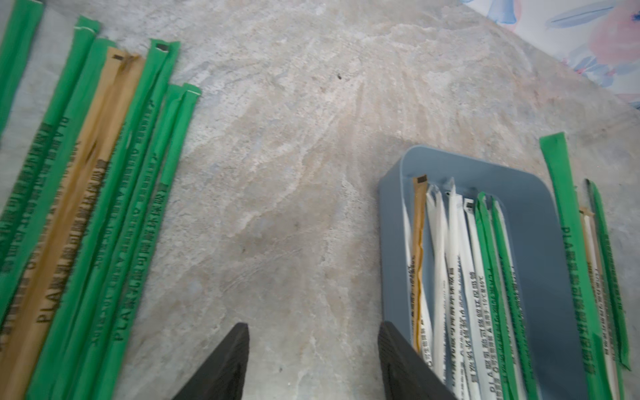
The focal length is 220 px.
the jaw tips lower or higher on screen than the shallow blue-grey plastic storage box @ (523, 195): lower
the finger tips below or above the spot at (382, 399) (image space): above
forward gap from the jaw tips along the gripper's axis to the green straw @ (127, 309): 1.1 in
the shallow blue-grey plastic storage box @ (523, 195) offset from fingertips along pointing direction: 6.0 in
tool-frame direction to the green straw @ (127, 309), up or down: down
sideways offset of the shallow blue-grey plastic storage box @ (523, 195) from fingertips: 8.6 in right
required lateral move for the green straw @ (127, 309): left
